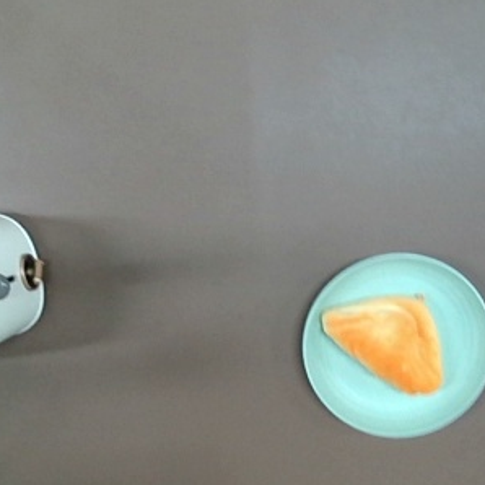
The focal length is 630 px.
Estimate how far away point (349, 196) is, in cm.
65.8
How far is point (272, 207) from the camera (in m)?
0.665
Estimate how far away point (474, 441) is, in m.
0.698
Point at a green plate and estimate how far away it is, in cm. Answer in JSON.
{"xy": [350, 393], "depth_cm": 68.2}
